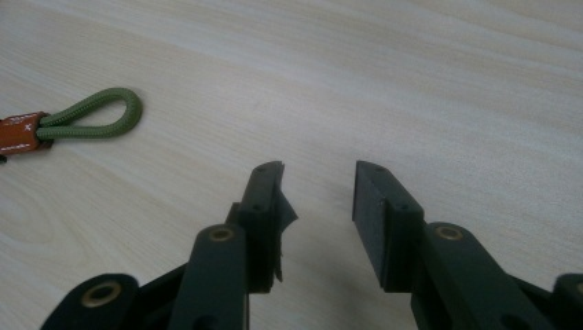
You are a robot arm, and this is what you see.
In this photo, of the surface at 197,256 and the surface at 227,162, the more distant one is the surface at 227,162.
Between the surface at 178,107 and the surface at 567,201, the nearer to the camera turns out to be the surface at 567,201.
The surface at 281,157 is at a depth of fourteen centimetres.
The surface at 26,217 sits seventeen centimetres from the camera.
